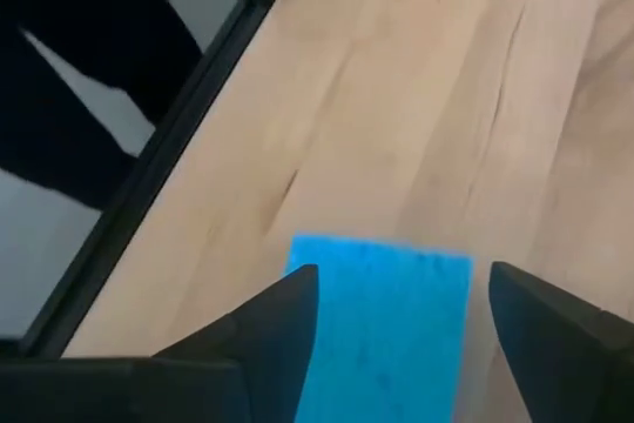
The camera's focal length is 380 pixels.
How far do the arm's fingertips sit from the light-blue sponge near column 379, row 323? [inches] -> ~0.8 in
